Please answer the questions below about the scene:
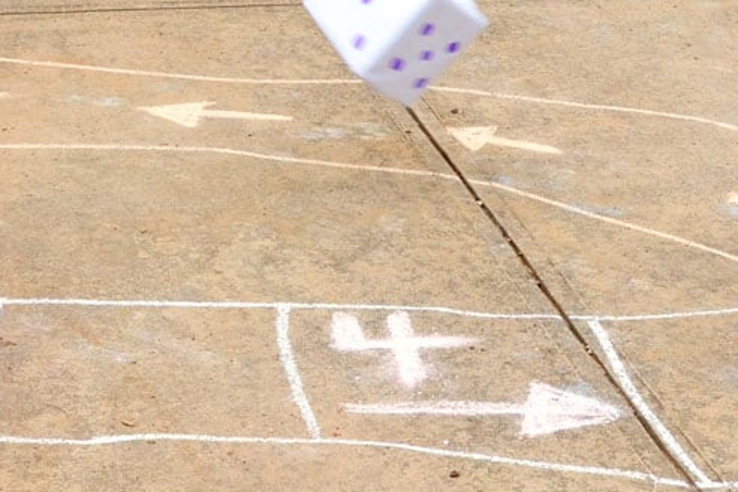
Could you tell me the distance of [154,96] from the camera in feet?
19.5

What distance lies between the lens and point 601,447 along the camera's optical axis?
4.11 m

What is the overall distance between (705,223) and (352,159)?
1.02 meters

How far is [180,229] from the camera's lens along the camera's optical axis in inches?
199

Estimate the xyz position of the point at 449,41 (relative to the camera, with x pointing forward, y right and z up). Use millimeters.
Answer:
(4537, 191, 485)

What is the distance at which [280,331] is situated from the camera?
4.54m

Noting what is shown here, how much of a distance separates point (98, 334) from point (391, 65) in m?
0.94

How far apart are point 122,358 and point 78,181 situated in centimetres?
104

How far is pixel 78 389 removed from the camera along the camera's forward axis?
4240 mm

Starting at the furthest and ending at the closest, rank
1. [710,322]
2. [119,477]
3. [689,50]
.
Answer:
1. [689,50]
2. [710,322]
3. [119,477]

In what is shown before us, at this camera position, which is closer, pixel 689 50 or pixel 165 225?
pixel 165 225

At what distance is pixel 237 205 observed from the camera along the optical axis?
5196mm

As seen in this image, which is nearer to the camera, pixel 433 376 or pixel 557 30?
pixel 433 376

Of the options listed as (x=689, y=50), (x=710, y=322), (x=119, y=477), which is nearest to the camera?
(x=119, y=477)

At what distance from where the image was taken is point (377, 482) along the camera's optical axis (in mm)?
3946

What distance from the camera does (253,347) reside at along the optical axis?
445cm

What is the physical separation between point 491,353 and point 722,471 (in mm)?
650

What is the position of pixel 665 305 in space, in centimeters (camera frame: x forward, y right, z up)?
(473, 72, -14)

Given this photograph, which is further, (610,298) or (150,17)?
(150,17)

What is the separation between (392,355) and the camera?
4.44m

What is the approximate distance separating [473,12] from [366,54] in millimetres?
285

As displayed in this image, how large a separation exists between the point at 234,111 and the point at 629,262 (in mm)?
1466

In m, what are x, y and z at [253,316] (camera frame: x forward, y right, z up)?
(4.60, -0.28, -0.17)
